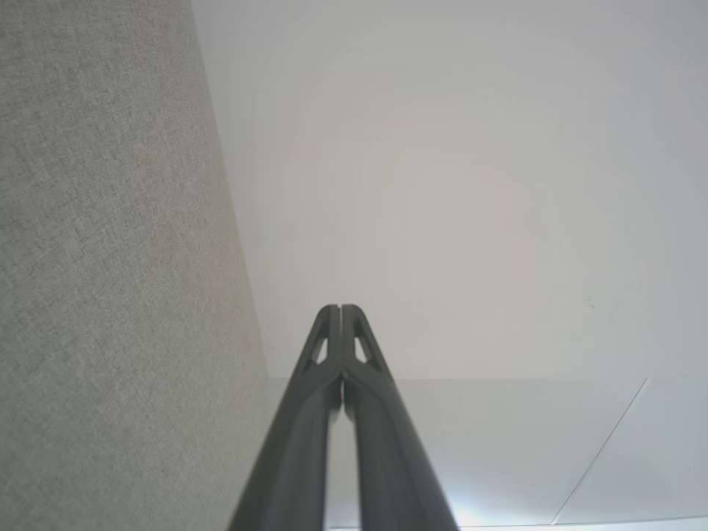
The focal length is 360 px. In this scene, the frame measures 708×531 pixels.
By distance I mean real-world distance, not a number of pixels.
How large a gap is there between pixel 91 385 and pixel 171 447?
9.3cm

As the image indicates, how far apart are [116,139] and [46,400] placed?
0.457ft

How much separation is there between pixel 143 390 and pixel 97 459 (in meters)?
0.044

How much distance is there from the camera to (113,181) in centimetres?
19.4

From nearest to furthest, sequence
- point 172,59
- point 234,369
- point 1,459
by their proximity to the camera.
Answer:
point 1,459
point 172,59
point 234,369

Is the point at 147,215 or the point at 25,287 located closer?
the point at 25,287

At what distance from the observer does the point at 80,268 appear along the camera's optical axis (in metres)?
0.170

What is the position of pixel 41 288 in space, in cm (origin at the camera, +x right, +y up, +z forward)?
(-13.5, -1.0, 14.9)

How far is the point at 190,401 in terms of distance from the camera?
27.1 centimetres

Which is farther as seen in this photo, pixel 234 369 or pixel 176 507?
pixel 234 369

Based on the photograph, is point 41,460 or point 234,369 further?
point 234,369

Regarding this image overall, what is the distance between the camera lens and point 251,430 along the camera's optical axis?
1.385 ft

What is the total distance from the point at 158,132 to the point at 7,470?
205 mm

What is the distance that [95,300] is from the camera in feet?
0.587

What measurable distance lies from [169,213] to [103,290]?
0.276 ft

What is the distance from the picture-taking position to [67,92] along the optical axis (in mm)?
163

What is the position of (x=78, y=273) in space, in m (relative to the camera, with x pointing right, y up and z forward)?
(-0.133, -0.004, 0.169)

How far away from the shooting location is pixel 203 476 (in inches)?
11.38

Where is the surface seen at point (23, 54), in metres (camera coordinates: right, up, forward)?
(-0.140, 0.089, 0.140)

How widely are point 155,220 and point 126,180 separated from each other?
0.116 ft

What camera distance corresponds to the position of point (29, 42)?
0.467 ft

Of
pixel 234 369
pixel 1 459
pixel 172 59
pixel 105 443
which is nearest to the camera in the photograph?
pixel 1 459

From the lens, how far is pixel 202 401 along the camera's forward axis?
0.292m
